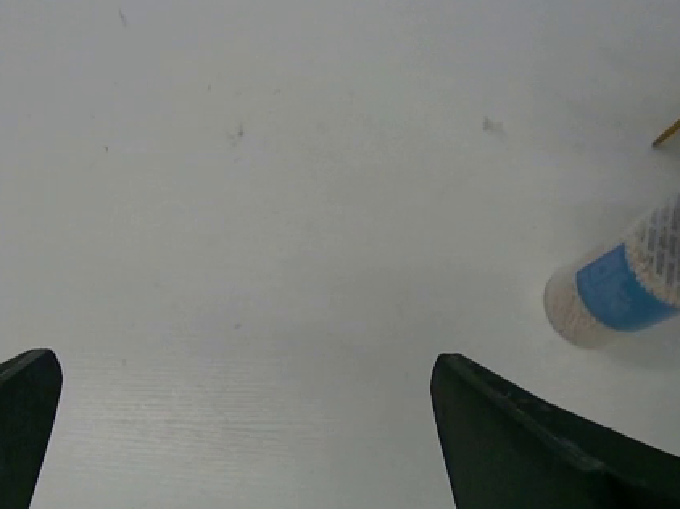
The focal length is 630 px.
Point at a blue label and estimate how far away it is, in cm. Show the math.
Position in the image: (614, 297)
Edges: (592, 263), (648, 325)
Apparent size = √((648 − 592)² + (325 − 263)²) = 84 px
Real size ≈ 4.7 cm
Distance = focal length × real size / apparent size = 630 × 4.7 / 84 = 35.2 cm
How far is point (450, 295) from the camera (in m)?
0.426
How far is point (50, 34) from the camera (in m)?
0.466
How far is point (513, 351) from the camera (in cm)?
41.7
